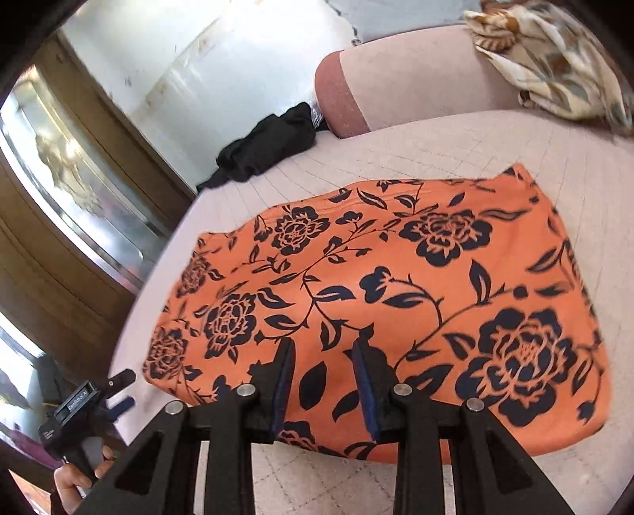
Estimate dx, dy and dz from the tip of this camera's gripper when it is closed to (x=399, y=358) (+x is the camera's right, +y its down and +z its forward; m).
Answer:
(0.049, 0.015, 0.015)

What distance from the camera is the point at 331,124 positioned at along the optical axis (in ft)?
1.64

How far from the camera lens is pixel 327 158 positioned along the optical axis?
466mm

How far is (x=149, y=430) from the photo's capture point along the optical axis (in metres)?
0.05

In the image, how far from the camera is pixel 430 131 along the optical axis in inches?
14.82

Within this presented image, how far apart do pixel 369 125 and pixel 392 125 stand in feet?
0.17

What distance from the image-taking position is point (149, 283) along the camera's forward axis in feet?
1.83

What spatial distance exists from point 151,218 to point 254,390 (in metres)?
1.12

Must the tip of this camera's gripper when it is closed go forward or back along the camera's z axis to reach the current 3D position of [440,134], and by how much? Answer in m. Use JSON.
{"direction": "forward", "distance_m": 0.226}

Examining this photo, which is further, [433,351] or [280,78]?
[280,78]

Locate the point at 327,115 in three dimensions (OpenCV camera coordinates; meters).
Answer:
(0.015, -0.389, 0.485)

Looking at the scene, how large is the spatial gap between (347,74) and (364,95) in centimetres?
7.3

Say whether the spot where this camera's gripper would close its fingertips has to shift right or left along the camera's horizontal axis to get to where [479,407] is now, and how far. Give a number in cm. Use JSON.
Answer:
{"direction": "right", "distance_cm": 5.4}

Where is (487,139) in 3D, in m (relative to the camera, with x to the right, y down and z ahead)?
(0.282, -0.236, 0.288)

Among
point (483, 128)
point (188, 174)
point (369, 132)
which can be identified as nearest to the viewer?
point (483, 128)

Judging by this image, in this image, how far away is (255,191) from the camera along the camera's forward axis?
1.710ft

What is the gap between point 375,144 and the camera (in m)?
0.42

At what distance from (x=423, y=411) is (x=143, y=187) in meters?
1.21

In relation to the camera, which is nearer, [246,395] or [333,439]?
[246,395]

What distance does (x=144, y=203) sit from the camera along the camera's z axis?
0.83 metres

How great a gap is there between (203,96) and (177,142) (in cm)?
30.6

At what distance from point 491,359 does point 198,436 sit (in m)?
0.15

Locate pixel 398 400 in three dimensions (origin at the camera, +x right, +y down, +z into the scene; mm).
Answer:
(26, 41, 71)

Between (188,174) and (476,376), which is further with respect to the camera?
(188,174)

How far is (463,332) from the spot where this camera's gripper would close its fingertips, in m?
0.09

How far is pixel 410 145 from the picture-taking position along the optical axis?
0.37m

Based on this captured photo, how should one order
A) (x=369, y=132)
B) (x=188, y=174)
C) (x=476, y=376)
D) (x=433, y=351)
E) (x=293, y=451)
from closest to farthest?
1. (x=476, y=376)
2. (x=433, y=351)
3. (x=293, y=451)
4. (x=369, y=132)
5. (x=188, y=174)
